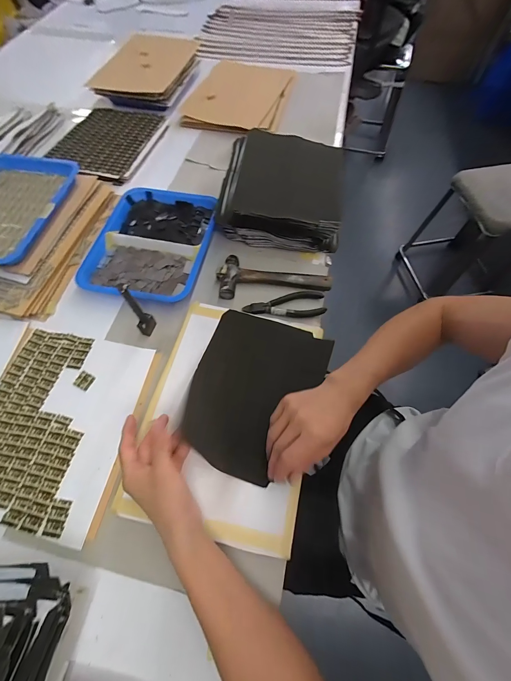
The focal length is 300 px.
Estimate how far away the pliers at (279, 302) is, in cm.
54.2
